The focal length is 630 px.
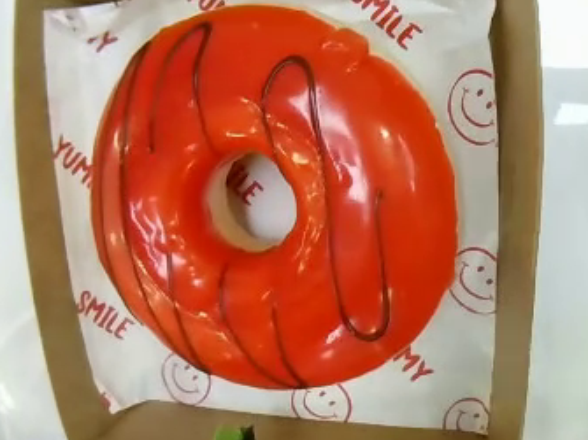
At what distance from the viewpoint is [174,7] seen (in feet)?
0.54

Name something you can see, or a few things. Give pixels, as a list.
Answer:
- red-glazed ring donut (271, 218)

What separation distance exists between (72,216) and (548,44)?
0.461 feet

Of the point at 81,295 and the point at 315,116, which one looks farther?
the point at 81,295

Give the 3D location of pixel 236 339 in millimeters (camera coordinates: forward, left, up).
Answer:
(144, 14, -27)

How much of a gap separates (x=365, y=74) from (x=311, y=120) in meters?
0.01

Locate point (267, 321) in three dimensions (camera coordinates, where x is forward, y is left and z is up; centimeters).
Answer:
(14.1, 0.6, -2.3)

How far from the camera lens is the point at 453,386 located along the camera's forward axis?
0.17 metres

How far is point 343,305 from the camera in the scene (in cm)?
13.6

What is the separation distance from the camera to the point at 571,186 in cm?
14.7

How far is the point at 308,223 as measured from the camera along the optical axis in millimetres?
135

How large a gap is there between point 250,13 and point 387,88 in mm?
36

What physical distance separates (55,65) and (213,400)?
11.2cm

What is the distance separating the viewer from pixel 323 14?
0.489ft

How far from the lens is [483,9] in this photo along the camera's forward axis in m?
0.14

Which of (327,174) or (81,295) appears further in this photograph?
(81,295)

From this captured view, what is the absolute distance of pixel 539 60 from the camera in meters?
0.12
